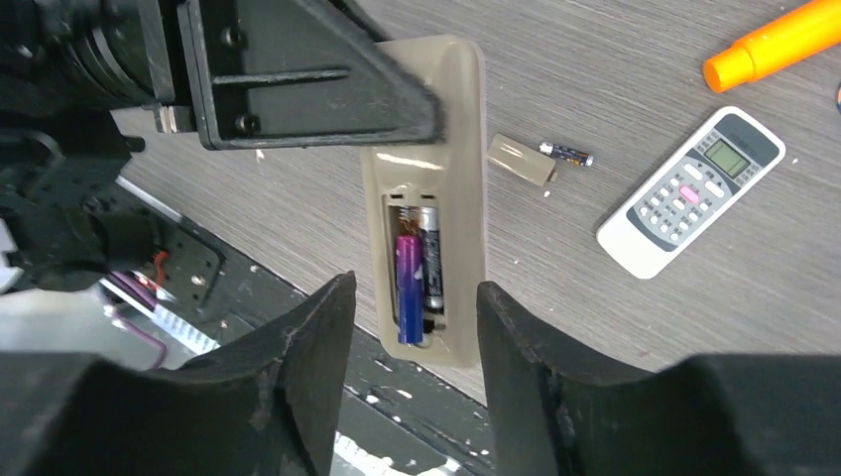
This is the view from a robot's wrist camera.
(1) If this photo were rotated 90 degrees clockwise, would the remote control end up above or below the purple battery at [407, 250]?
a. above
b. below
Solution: b.
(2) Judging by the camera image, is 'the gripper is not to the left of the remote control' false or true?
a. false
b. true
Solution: a.
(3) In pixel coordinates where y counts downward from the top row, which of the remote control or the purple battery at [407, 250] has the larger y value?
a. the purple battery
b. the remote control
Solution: a.
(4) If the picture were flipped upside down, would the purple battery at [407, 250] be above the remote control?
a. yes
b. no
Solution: a.
